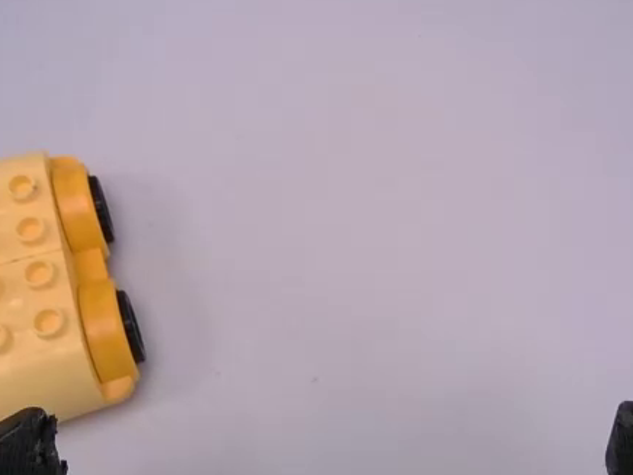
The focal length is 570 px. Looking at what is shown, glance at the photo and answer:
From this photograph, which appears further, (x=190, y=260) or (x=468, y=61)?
(x=468, y=61)

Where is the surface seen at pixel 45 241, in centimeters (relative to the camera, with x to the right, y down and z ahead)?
(-8.6, 0.1, 18.2)

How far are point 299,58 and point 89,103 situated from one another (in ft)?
0.332

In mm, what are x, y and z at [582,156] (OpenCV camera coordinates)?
(136, -42, 287)

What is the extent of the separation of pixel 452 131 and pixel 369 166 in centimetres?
4.9

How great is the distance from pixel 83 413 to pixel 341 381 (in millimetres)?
92

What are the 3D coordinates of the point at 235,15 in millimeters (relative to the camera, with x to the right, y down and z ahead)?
(-41, -112, 287)

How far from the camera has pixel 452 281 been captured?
0.245m

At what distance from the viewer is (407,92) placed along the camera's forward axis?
285 millimetres

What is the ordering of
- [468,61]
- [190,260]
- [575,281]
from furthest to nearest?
[468,61], [575,281], [190,260]

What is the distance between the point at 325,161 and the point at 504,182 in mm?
87

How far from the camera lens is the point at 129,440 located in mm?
200

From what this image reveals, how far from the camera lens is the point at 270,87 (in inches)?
10.69

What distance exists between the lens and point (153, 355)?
213mm

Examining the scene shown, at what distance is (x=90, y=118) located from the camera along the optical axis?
0.818 ft

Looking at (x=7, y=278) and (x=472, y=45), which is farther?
(x=472, y=45)

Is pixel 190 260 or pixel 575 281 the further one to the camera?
pixel 575 281

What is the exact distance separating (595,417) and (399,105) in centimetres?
16.5

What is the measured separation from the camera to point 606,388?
0.775ft

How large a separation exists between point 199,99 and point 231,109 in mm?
15

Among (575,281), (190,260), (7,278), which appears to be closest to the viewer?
(7,278)

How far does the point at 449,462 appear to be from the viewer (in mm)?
213

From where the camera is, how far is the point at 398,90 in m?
0.284
